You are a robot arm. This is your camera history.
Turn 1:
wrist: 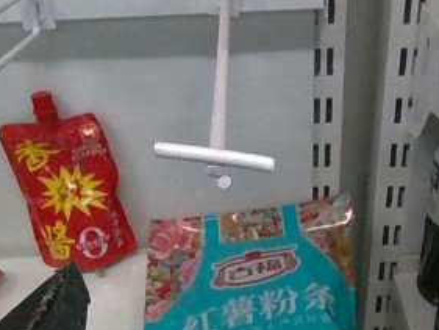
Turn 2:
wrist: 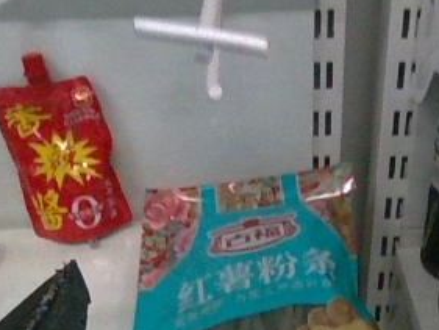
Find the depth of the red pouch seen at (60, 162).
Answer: 581 mm from the camera.
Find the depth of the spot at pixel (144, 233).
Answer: It's roughly 590 mm from the lens.
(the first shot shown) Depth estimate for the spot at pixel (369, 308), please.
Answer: It's roughly 699 mm from the lens.
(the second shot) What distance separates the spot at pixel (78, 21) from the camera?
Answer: Approximately 532 mm.
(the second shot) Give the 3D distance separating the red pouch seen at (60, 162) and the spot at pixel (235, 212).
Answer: Roughly 163 mm.
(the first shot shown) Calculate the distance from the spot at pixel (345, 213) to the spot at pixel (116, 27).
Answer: Around 278 mm, point to point.
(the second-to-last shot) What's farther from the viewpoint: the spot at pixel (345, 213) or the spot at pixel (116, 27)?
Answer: The spot at pixel (345, 213) lies farther out.
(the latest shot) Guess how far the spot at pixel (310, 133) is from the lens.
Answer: Its depth is about 602 mm.
